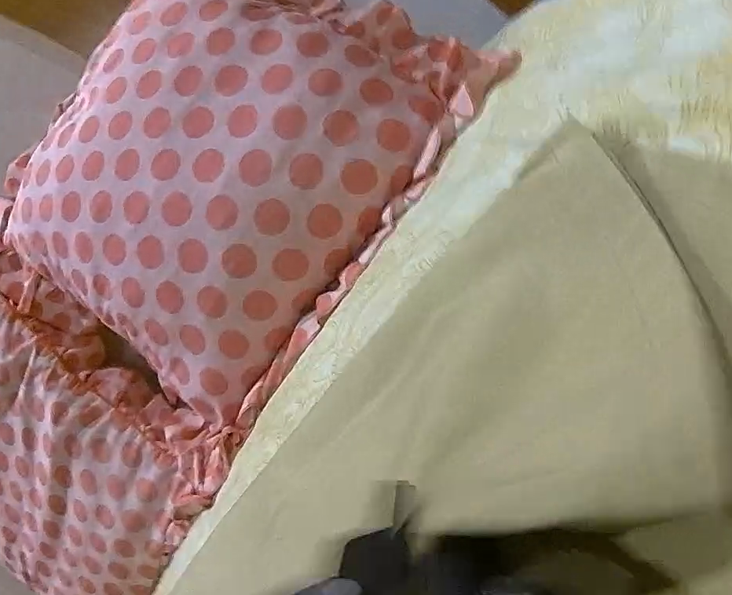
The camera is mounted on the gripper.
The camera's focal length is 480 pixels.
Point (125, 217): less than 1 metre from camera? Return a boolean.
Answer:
true
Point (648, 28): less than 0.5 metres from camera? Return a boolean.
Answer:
true
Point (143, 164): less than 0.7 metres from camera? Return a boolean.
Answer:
true
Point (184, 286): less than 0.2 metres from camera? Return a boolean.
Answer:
false
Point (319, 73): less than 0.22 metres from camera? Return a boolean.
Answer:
false
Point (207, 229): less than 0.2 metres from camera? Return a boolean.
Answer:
false
